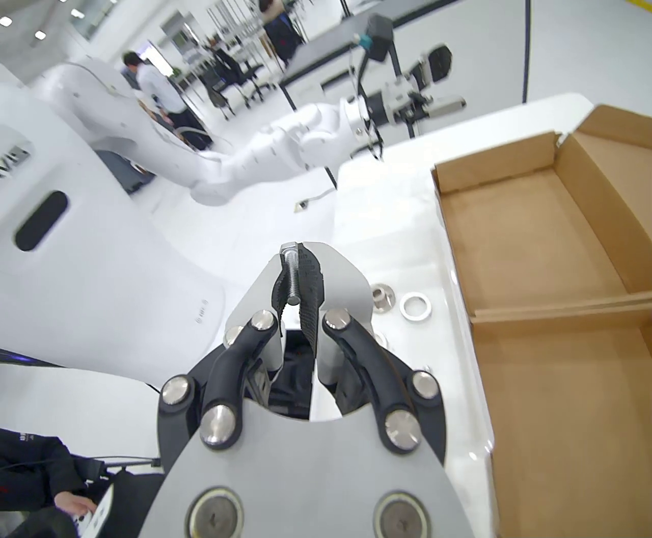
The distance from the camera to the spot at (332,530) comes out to 4.3cm.
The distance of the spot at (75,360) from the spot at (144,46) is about 573.7cm.
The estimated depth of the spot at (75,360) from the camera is 27.6cm.
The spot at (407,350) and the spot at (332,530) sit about 38.2cm from each other.
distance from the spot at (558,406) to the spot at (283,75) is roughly 99.4cm
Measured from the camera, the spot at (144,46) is 385.1cm away.
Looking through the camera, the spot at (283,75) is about 76.0cm away.
